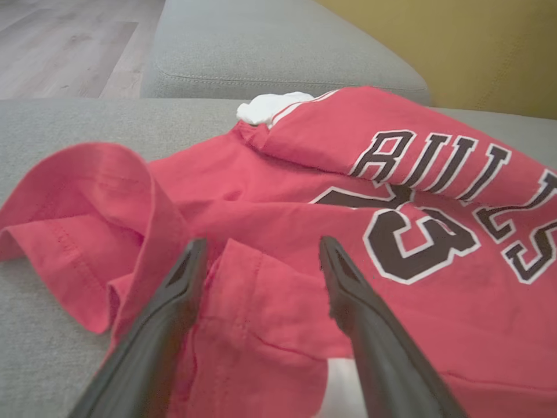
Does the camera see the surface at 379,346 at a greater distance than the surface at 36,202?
no
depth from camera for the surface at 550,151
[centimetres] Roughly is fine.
31 centimetres
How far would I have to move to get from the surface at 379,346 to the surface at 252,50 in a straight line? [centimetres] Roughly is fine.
54 centimetres
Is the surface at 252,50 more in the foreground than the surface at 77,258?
no
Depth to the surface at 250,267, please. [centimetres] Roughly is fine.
12 centimetres
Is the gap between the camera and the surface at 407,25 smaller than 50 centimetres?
no
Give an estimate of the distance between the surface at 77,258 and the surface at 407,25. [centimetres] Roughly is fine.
85 centimetres
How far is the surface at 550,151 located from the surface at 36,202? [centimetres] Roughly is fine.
44 centimetres
